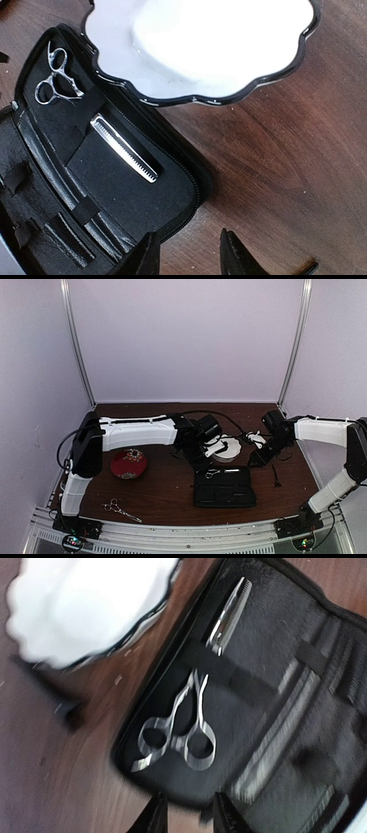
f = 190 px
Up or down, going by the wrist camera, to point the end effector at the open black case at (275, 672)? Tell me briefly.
Up, in the image.

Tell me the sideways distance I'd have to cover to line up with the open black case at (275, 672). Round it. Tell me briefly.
Around 6 centimetres right.

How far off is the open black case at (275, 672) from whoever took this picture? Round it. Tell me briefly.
Depth: 13 centimetres.

